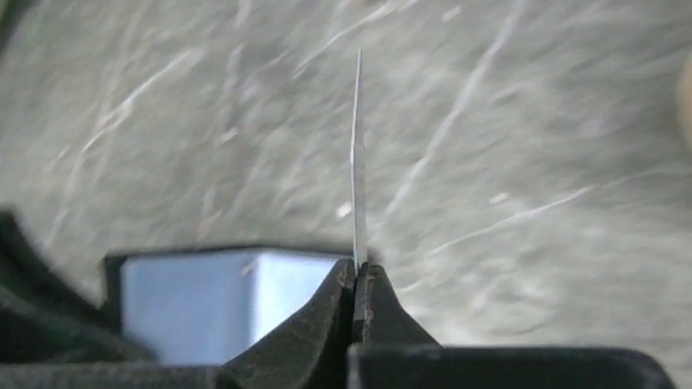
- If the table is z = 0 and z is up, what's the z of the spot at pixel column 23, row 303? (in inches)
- 5.2 inches
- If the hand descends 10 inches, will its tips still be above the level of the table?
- no
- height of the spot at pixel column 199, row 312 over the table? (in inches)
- 1.9 inches
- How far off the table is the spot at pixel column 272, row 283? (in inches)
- 0.6 inches
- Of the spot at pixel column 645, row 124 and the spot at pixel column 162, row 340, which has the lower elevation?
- the spot at pixel column 645, row 124
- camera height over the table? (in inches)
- 11.0 inches
